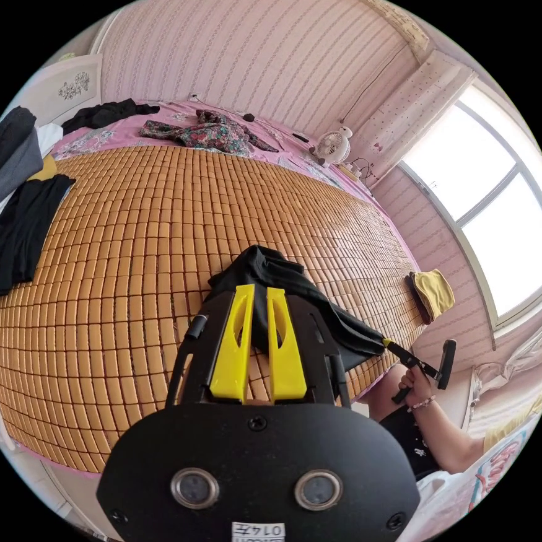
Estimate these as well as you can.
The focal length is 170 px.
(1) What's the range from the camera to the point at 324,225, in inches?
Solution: 22.4 in.
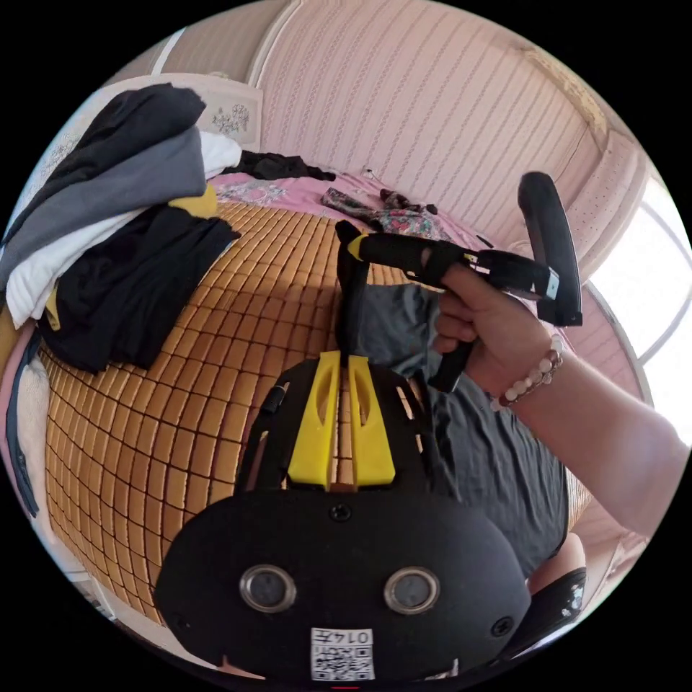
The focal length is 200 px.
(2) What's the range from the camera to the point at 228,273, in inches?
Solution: 10.8 in.
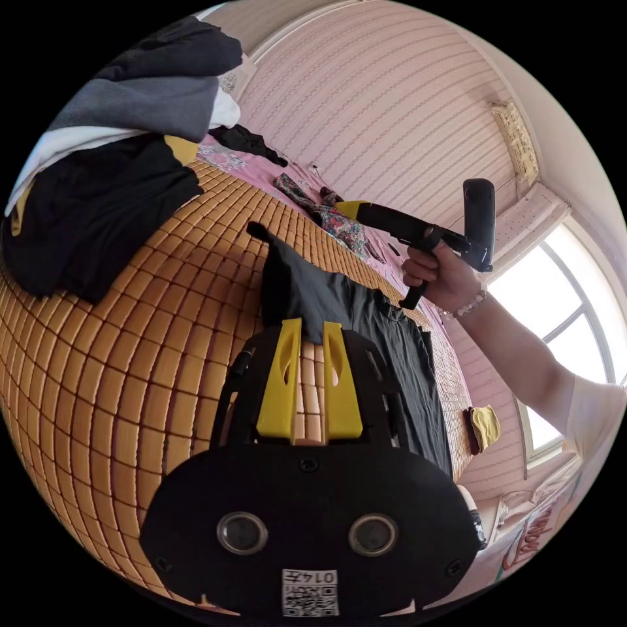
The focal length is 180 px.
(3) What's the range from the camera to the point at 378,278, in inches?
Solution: 27.0 in.
